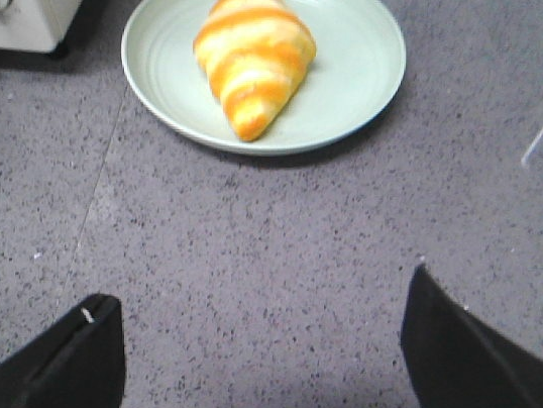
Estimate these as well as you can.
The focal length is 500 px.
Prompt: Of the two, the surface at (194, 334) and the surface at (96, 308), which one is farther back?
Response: The surface at (194, 334)

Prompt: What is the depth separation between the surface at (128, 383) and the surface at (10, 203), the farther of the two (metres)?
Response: 0.050 m

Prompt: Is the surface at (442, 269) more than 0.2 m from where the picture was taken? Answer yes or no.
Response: Yes

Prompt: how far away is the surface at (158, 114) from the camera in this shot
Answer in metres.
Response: 0.305 m

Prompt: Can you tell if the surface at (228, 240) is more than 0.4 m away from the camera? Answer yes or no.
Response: No

